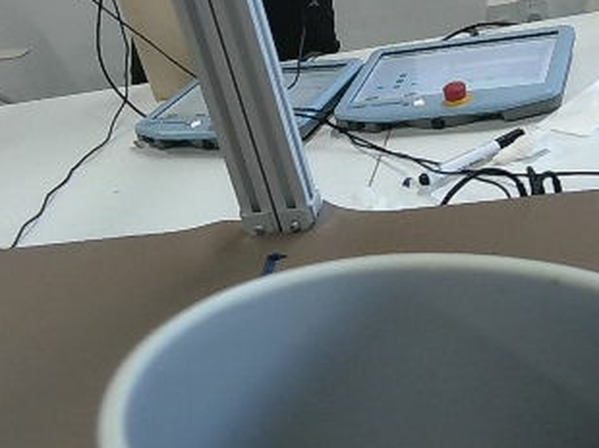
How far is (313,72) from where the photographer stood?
4.306ft

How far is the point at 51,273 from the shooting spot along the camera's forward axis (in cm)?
83.9

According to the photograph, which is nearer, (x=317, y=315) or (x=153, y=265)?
(x=317, y=315)

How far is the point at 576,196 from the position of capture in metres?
0.707

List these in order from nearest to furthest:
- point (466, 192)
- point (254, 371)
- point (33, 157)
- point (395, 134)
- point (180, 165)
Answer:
point (254, 371)
point (466, 192)
point (395, 134)
point (180, 165)
point (33, 157)

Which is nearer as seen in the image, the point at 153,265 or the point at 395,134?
the point at 153,265

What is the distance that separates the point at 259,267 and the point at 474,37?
66.0cm

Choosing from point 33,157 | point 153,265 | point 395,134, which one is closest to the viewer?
point 153,265

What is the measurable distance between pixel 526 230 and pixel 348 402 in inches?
21.57

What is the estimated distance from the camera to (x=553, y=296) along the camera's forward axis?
15.3 centimetres

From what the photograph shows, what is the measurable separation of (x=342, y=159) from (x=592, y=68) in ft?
1.147

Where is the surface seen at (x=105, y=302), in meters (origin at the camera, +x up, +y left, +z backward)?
(-0.065, 0.163, -0.770)

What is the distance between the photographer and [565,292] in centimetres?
15.3

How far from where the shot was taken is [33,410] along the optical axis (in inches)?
26.33

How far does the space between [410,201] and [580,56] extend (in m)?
0.388

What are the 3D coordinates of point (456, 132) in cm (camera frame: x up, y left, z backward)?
(11.2, -19.3, -108.1)

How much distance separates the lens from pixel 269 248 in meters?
0.760

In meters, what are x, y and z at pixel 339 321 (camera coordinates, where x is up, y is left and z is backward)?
(-0.017, -0.007, -0.160)

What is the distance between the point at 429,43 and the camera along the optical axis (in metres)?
1.294

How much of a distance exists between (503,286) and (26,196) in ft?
3.952

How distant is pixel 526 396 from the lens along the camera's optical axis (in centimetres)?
16.1

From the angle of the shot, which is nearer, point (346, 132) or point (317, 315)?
point (317, 315)

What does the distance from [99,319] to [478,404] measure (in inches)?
24.34
